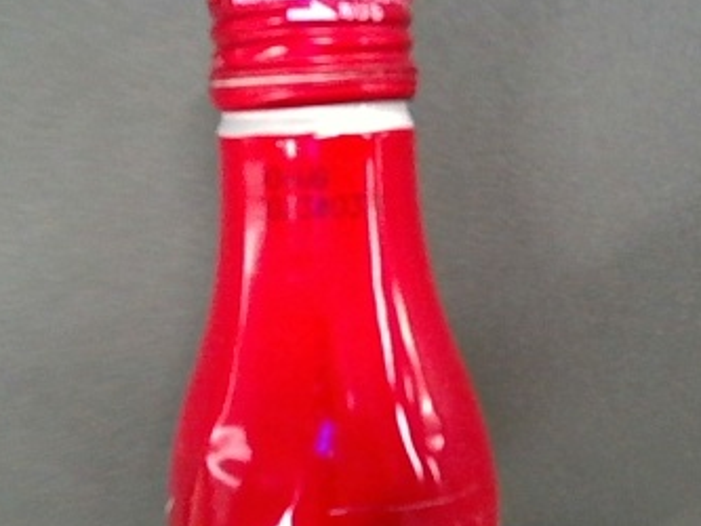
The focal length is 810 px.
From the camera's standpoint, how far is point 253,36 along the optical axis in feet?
0.362

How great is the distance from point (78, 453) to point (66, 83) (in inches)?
2.53

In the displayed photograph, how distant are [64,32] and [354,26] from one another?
0.173 feet

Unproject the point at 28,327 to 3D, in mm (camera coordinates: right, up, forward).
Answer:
(-55, -11, 142)

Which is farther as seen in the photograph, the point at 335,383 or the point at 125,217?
the point at 125,217

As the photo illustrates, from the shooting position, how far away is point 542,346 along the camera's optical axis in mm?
145

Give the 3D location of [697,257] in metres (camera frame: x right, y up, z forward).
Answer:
(0.062, 0.001, 0.143)

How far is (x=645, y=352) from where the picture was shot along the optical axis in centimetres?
14.5

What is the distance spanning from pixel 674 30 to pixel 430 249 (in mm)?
55

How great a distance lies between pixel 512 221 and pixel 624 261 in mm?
22

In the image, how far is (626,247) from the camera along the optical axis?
142 mm

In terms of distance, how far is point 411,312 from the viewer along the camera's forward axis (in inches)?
4.53

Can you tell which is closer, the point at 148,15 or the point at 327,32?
the point at 327,32

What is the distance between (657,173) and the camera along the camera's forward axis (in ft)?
0.459

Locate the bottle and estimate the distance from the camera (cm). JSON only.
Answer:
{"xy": [333, 506], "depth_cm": 10.7}

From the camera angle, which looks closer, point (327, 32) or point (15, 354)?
point (327, 32)

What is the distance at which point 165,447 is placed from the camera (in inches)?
5.80

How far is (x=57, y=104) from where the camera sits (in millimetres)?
136
